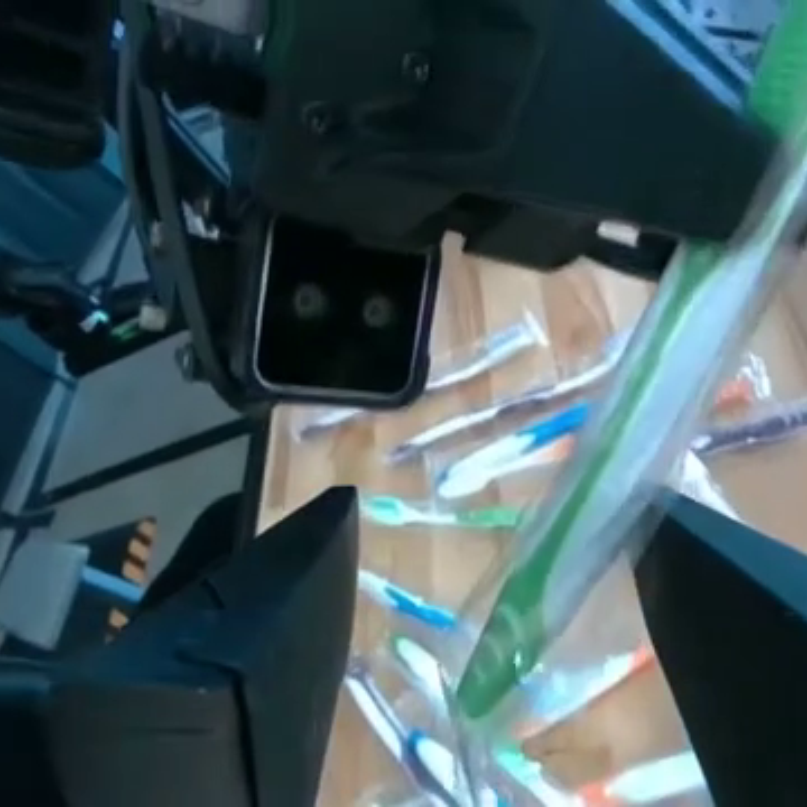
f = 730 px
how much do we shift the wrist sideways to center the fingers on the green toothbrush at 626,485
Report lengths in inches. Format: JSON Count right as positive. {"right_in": 0.5}
